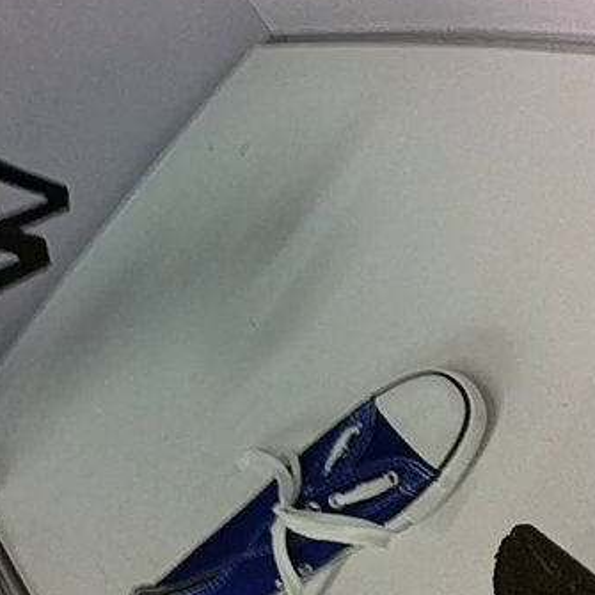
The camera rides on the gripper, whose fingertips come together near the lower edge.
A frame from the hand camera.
Query: How far are the fingers' ends from the white rubber sole at 457,464? [centimeters]
Result: Around 28.7cm
Query: How far forward of the tool tip is the blue sneaker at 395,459, along the tool axis? [centimeters]
Result: Around 18.9cm
Query: Gripper needs to go left or right to reach the blue sneaker?
Result: Right
